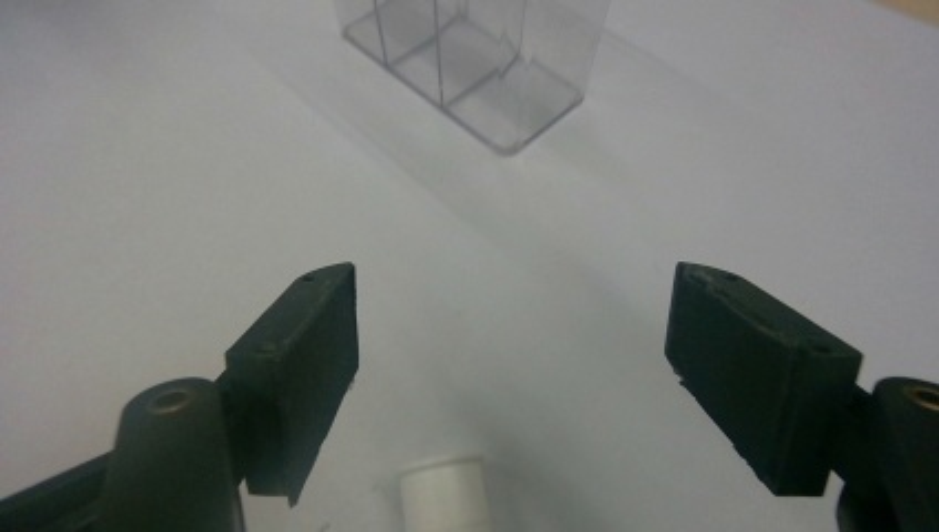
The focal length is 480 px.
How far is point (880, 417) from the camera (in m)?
0.06
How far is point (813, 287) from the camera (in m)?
0.19
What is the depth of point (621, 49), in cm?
25.4
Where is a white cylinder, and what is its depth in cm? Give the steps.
Location: (441, 484)
Edge pixels: (401, 494), (483, 494)
Apparent size = 483 - 401 = 82 px
True size ≈ 2.4 cm
Distance = focal length * true size / apparent size = 480 * 2.4 / 82 = 14.0 cm
